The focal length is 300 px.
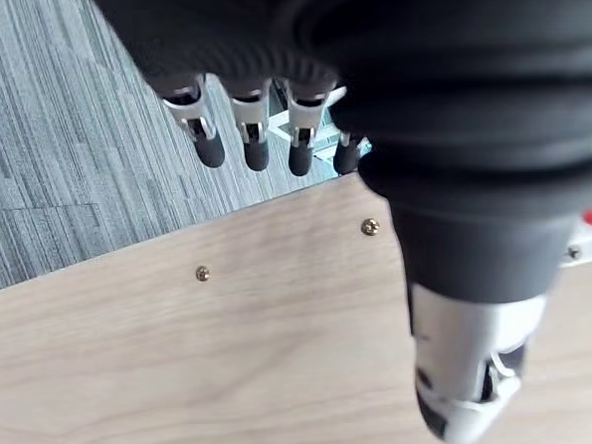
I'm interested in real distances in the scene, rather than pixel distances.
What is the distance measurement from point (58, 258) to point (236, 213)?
0.763m

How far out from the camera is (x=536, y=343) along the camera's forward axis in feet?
0.282

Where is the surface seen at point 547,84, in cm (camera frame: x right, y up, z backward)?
(3.3, 1.8, -3.9)

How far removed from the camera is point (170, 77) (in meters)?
0.094

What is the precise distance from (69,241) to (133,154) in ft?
1.314

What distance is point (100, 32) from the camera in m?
1.044

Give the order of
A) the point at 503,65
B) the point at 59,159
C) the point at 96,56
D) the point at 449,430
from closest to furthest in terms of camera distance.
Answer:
1. the point at 503,65
2. the point at 449,430
3. the point at 59,159
4. the point at 96,56

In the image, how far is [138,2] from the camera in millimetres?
59

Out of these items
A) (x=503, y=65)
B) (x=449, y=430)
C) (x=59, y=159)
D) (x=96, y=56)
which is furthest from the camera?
(x=96, y=56)

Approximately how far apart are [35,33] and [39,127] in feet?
0.958

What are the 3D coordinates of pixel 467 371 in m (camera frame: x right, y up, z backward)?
(0.034, -0.030, -0.059)

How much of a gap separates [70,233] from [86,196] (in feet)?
0.385

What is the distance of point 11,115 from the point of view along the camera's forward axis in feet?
2.236

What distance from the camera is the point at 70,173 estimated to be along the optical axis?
30.57 inches

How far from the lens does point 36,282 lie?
0.566ft

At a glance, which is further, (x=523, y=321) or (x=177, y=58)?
(x=177, y=58)

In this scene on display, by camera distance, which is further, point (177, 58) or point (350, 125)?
point (177, 58)

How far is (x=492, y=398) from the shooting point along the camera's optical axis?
0.062 meters

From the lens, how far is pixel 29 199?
26.14 inches

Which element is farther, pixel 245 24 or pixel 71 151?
pixel 71 151

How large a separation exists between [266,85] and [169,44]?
0.211 feet

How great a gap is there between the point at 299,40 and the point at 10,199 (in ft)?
2.709

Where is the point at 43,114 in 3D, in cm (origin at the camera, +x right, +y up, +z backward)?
(-63.1, 26.7, -75.5)
